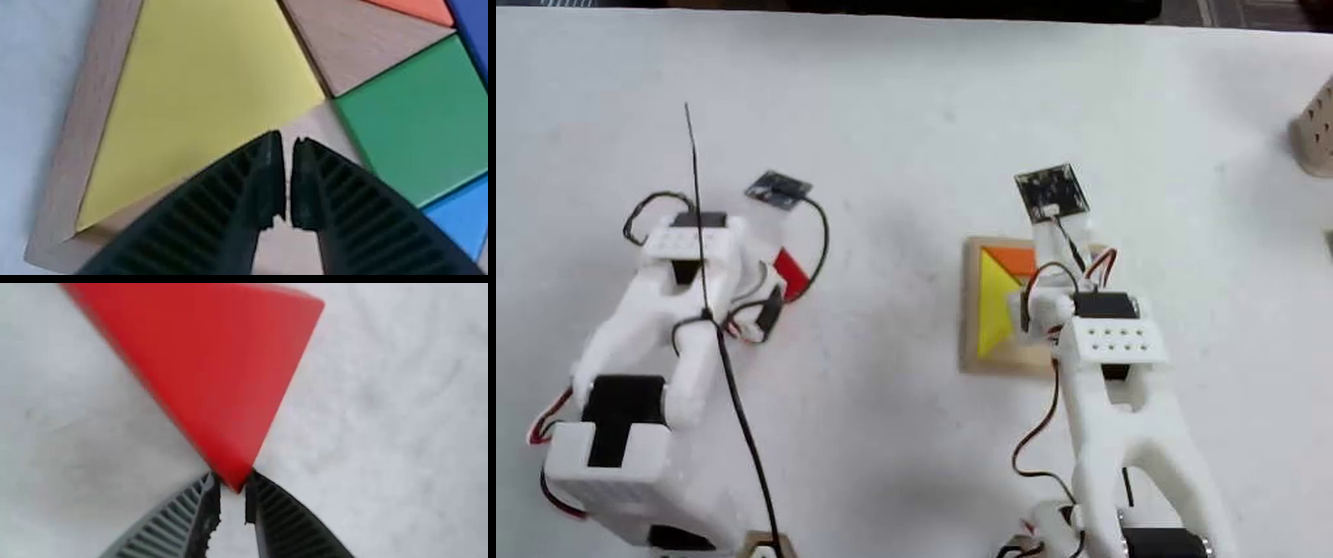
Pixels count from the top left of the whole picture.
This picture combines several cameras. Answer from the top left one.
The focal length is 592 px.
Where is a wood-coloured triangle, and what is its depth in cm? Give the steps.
Location: (354, 33)
Edges: (334, 93), (363, 2)
Size in the image = √((363 − 334)² + (93 − 2)²) = 96 px
True size ≈ 2.4 cm
Distance from the camera = focal length × true size / size in the image = 592 × 2.4 / 96 = 14.8 cm
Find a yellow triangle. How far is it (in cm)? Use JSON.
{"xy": [200, 58], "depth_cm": 15.2}
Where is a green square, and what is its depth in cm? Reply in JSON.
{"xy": [425, 118], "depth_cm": 15.3}
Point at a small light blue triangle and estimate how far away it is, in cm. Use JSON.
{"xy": [471, 217], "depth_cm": 15.6}
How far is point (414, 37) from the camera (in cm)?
15.3
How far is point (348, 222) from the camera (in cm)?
10.1
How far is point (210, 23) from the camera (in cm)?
15.2
